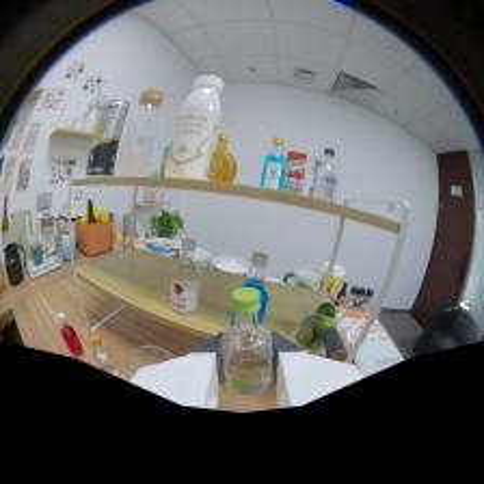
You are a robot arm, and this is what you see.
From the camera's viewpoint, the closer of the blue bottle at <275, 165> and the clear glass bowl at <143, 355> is the clear glass bowl.
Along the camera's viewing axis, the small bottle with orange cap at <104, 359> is 0.19m out.
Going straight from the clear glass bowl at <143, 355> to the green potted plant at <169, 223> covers 1.36m.
